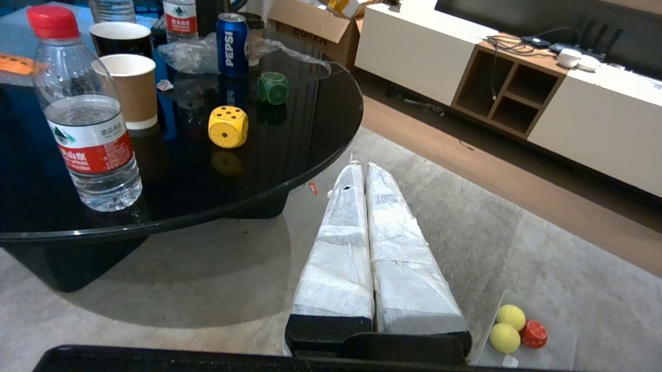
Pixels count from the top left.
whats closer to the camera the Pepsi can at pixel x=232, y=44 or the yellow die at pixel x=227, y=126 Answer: The yellow die.
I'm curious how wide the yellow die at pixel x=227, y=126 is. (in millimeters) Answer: 58 mm.
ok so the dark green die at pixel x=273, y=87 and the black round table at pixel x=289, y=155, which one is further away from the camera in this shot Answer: The dark green die.
